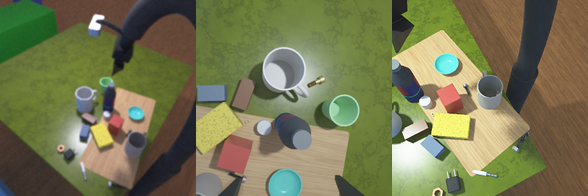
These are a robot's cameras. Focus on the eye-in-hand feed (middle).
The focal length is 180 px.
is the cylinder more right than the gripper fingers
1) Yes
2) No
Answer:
2
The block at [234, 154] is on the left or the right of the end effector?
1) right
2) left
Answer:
2
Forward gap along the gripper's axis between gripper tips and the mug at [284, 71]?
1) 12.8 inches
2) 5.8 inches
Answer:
1
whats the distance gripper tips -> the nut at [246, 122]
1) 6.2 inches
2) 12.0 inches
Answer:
2
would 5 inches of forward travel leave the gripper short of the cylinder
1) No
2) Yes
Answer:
2
